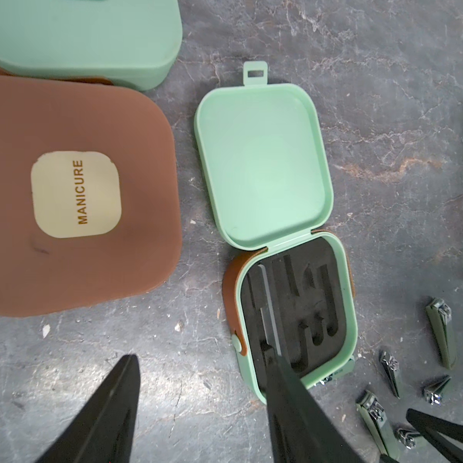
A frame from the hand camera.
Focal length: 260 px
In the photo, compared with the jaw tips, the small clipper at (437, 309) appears higher.
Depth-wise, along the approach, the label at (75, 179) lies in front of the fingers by 6 cm.
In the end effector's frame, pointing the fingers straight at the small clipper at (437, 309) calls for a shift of 26 cm to the right and 12 cm down.
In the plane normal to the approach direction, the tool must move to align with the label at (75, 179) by 6 cm to the left and 5 cm up.
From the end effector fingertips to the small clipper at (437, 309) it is 32 cm.
